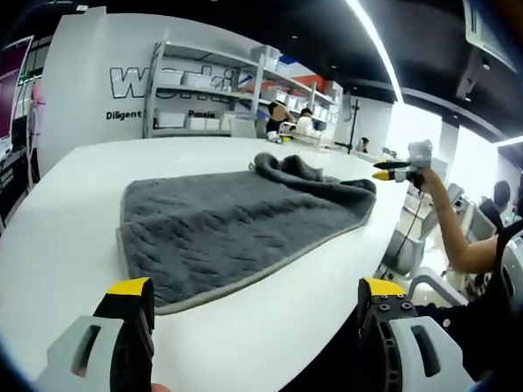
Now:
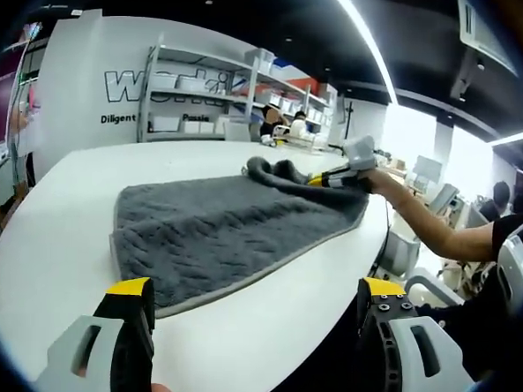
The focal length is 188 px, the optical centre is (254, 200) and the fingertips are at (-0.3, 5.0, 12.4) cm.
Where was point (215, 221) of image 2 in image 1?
[225, 215]
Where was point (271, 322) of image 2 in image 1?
[280, 319]
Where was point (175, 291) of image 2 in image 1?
[184, 286]
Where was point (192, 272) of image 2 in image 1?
[202, 267]
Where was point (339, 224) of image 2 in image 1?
[347, 221]
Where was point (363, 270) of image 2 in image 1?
[372, 267]
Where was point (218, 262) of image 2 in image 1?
[227, 257]
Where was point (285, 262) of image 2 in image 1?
[294, 258]
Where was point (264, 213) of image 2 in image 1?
[273, 208]
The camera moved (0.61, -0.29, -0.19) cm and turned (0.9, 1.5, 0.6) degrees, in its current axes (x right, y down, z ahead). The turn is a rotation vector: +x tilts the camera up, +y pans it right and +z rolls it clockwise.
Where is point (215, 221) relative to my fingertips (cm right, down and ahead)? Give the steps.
Match in image 1: (225, 215)
Lens distortion: small
With the camera's turn undone = (225, 215) rotated by (-0.9, -1.5, -0.6) degrees = (220, 218)
Parallax in x = 220 − 215 = 5 px, too small to triangulate
Estimated depth ≈ 25.1 cm
Right of the camera ≈ -5.4 cm
Down from the camera ≈ 2.8 cm
Offset = (right, down, depth) − fingertips = (-5.4, 2.8, 25.1) − (-0.3, 5.0, 12.4) = (-5.1, -2.2, 12.7) cm
Between the fingers? no
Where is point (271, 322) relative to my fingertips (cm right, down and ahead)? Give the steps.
Match in image 1: (280, 319)
Lens distortion: too large to triangulate
Estimated depth ≈ 13.8 cm
Right of the camera ≈ 1.4 cm
Down from the camera ≈ 10.7 cm
Offset = (right, down, depth) − fingertips = (1.4, 10.7, 13.8) − (-0.3, 5.0, 12.4) = (1.7, 5.7, 1.4) cm
Between the fingers? no
